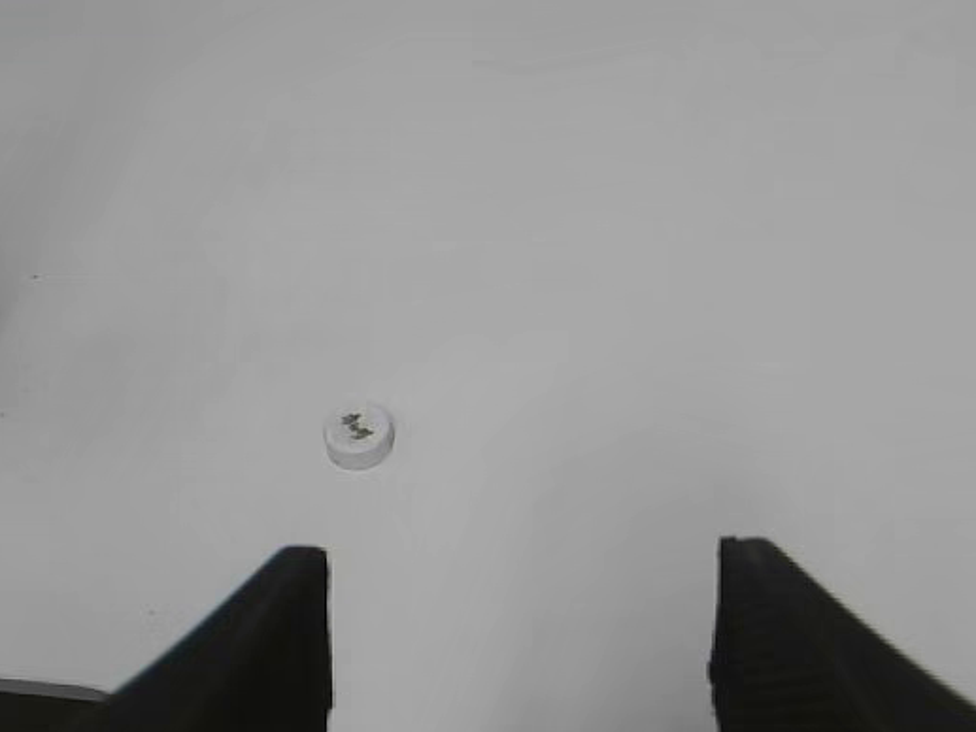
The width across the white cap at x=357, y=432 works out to 3.0 cm.
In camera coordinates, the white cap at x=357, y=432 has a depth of 41.3 cm.
